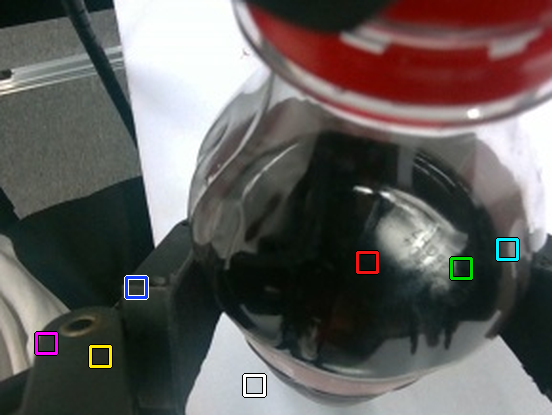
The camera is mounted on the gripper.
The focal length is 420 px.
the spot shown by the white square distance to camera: 18.7 cm.
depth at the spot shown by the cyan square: 6.8 cm.
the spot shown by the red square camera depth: 6.4 cm.
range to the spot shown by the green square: 6.4 cm.
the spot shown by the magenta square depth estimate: 6.4 cm.
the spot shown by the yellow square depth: 6.0 cm.
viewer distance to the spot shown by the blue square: 6.9 cm.
